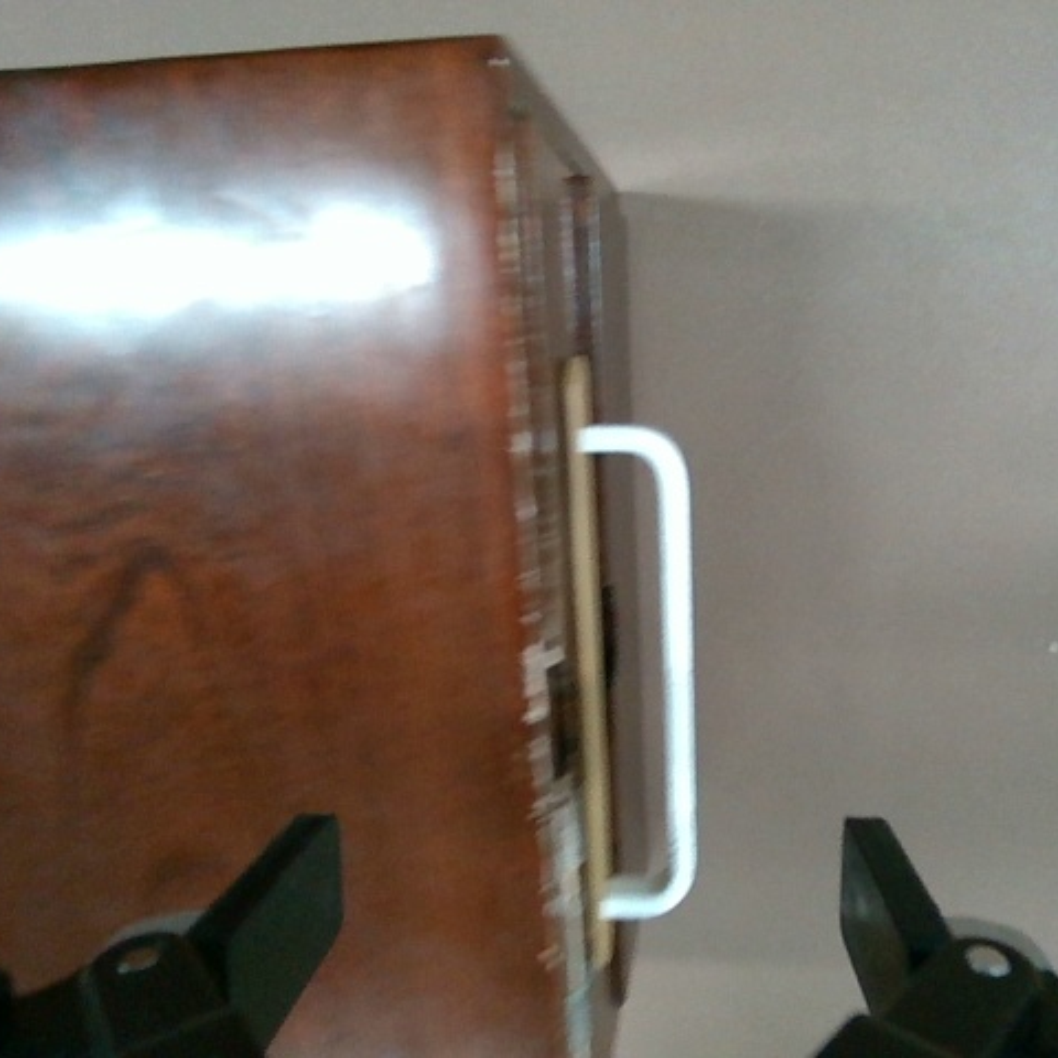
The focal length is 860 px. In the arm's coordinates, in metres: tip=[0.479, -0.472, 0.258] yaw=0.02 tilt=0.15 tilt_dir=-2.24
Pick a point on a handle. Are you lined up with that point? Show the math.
Handle: pixel (675, 664)
Where the gripper would land: (673, 557)
Offset right in the picture ≈ 0.010 m
Offset up in the picture ≈ -0.001 m
Picture right, in the arm's axes = (cos(yaw), sin(yaw)) = (cos(0.02), sin(0.02)) = (1.000, 0.020)
Picture up, in the arm's axes = (-sin(yaw), cos(yaw)) = (-0.020, 1.000)
Move = offset right · picture right + offset up · picture up = 0.010 · (1.000, 0.020) + (-0.001) · (-0.020, 1.000) = (0.010, -0.001) m
Goal = tip + move = (0.479, -0.472) + (0.010, -0.001) = (0.489, -0.473) m
Distance to move = √(0.010² + (-0.001)²) = 0.010 m
Lined up (within 0.02 m)? 0.010 < 0.02, so yes
